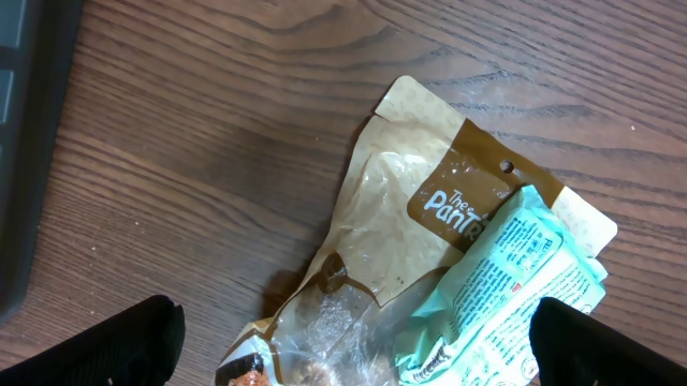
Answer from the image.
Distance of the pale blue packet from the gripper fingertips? About 4.8 inches
